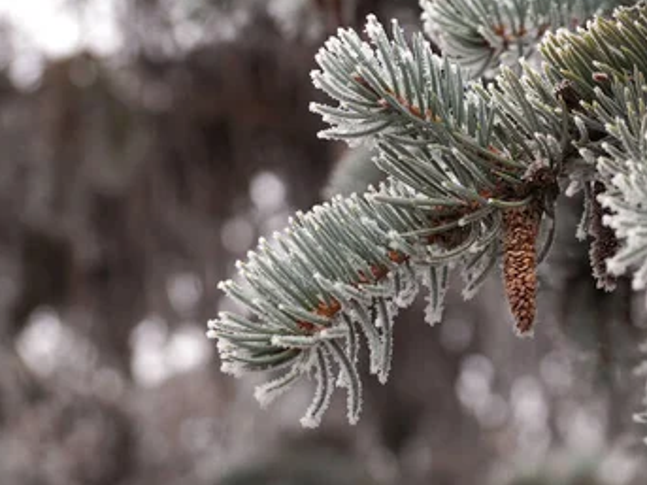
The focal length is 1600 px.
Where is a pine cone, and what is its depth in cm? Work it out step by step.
Location: (521, 265)
Endpoints: (519, 208), (521, 334)
Apparent span = sqrt((521 - 519)**2 + (334 - 208)**2) = 126 px
Real span ~ 3.1 cm
Depth = focal length * real span / apparent span = 1600 * 3.1 / 126 = 39.4 cm
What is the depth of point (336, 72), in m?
0.39
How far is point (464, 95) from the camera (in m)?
0.41
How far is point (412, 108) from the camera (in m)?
0.40
